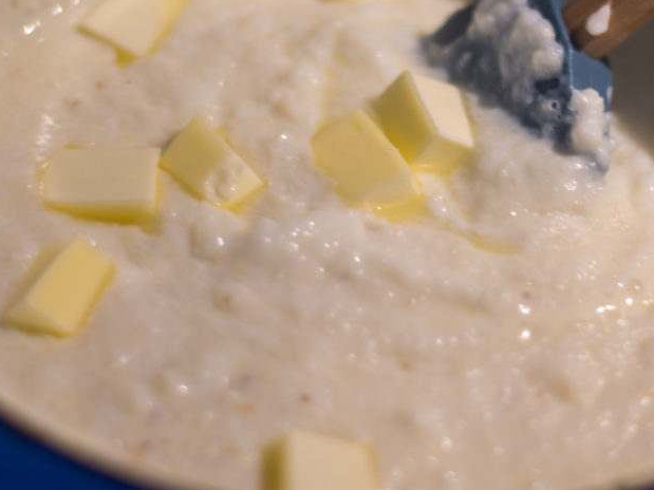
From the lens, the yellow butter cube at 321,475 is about 330 millimeters away.
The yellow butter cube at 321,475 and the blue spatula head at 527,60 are 135 millimeters apart.
